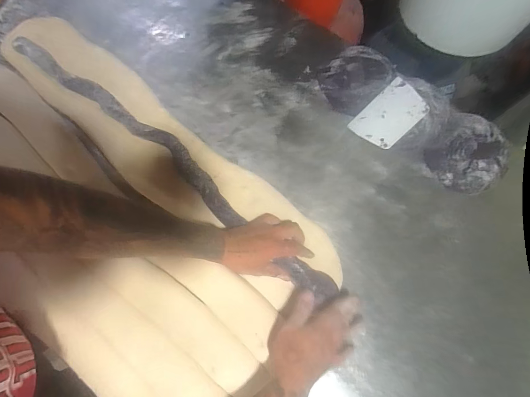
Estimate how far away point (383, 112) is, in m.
0.595
